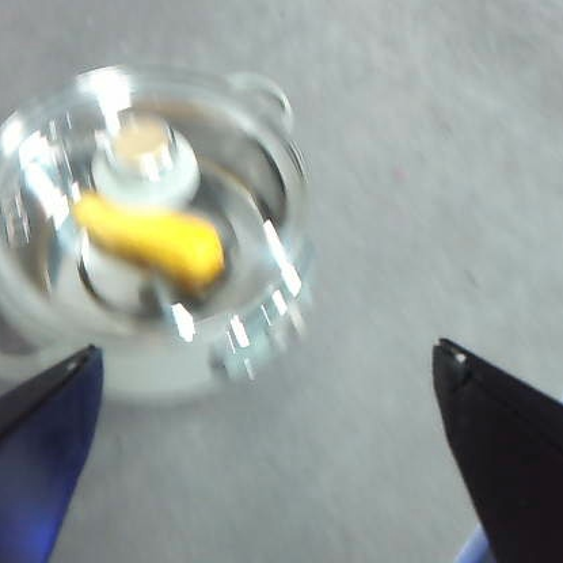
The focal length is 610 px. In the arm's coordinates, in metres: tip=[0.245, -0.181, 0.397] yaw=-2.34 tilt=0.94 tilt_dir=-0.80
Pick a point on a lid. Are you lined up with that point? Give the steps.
Lid: pixel (29, 182)
Spot straight below the gripper: (251, 561)
Gap right in the picture ≈ -0.169 m
Gap up in the picture ≈ 0.235 m
Picture right, in the arm's axes = (cos(yaw), sin(yaw)) = (cos(-2.34), sin(-2.34)) = (-0.696, -0.718)
Picture up, in the arm's axes = (-sin(yaw), cos(yaw)) = (0.718, -0.696)
Move = gap right × picture right + gap up × picture up = -0.169 × (-0.696, -0.718) + 0.235 × (0.718, -0.696) = (0.286, -0.042) m
Target = tip + move = (0.245, -0.181) + (0.286, -0.042) = (0.531, -0.223) m
Length of the move = √(0.286² + (-0.042)²) = 0.289 m
Lined up (within 0.02 m)? 0.289 ≥ 0.02, so no
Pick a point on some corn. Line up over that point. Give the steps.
Corn: pixel (156, 238)
Spot straight below the gripper: (251, 561)
Gap right in the picture ≈ -0.079 m
Gap up in the picture ≈ 0.216 m
Picture right, in the arm's axes = (cos(yaw), sin(yaw)) = (cos(-2.34), sin(-2.34)) = (-0.696, -0.718)
Picture up, in the arm's axes = (-sin(yaw), cos(yaw)) = (0.718, -0.696)
Move = gap right × picture right + gap up × picture up = -0.079 × (-0.696, -0.718) + 0.216 × (0.718, -0.696) = (0.210, -0.094) m
Target = tip + move = (0.245, -0.181) + (0.210, -0.094) = (0.455, -0.275) m
Length of the move = √(0.210² + (-0.094)²) = 0.230 m
Lined up already (within 0.02 m)? 0.230 ≥ 0.02, so no
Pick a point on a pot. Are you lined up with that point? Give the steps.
Pot: pixel (148, 373)
Spot straight below the gripper: (251, 561)
Gap right in the picture ≈ -0.075 m
Gap up in the picture ≈ 0.107 m
Picture right, in the arm's axes = (cos(yaw), sin(yaw)) = (cos(-2.34), sin(-2.34)) = (-0.696, -0.718)
Picture up, in the arm's axes = (-sin(yaw), cos(yaw)) = (0.718, -0.696)
Move = gap right × picture right + gap up × picture up = -0.075 × (-0.696, -0.718) + 0.107 × (0.718, -0.696) = (0.129, -0.021) m
Target = tip + move = (0.245, -0.181) + (0.129, -0.021) = (0.374, -0.202) m
Length of the move = √(0.129² + (-0.021)²) = 0.131 m
Lined up (within 0.02 m)? 0.131 ≥ 0.02, so no
